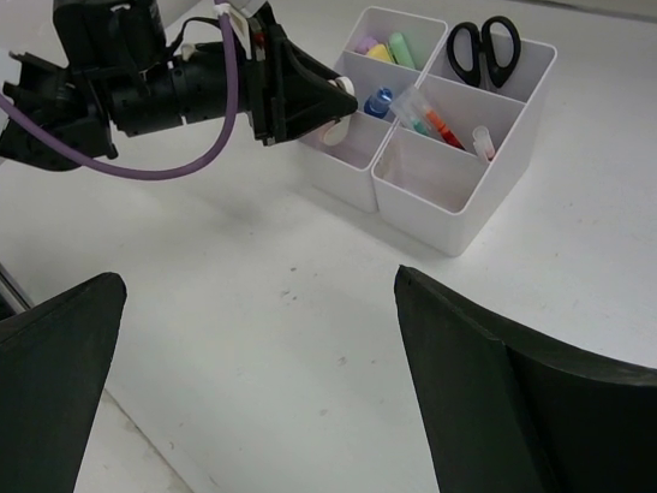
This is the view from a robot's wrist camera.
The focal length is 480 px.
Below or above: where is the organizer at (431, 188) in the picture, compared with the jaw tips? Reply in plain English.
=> In the picture, the organizer at (431, 188) is above the jaw tips.
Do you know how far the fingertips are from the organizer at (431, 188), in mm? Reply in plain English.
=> The organizer at (431, 188) sits 356 millimetres from the gripper's fingertips.
